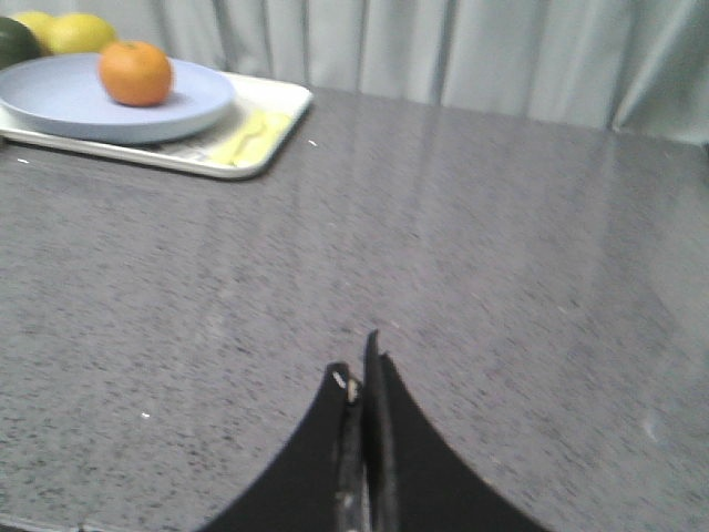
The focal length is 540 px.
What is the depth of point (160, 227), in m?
0.40
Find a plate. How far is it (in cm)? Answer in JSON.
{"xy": [55, 94], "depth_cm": 58.9}
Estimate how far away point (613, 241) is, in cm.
46.6
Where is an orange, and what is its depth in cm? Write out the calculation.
Location: (134, 67)
Endpoints: (135, 41), (135, 105)
Span in the image = 105 - 41 = 64 px
Actual span: about 6.4 cm
Distance from the camera = focal length * actual span / span in the image = 540 * 6.4 / 64 = 54.0 cm
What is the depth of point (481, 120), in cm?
70.3
